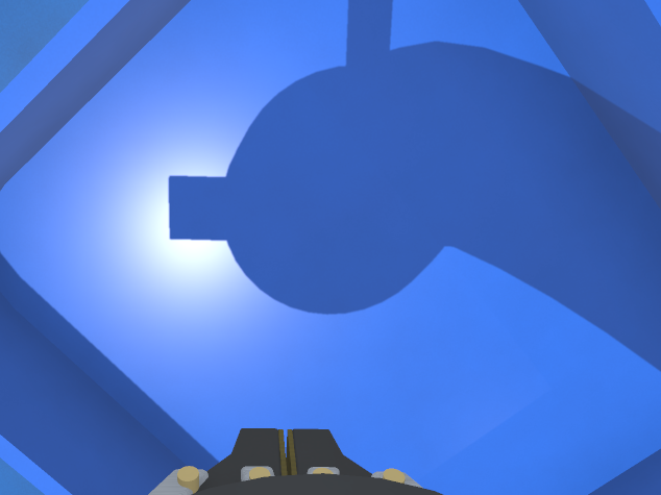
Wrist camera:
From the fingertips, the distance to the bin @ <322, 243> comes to 4.1 in.
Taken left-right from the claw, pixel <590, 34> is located 4.0 in to the right.
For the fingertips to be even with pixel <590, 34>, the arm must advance 2.9 in.
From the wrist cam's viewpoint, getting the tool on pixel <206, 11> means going up.
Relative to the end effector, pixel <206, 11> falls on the left.
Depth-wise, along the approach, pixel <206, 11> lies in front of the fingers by 4.1 in.
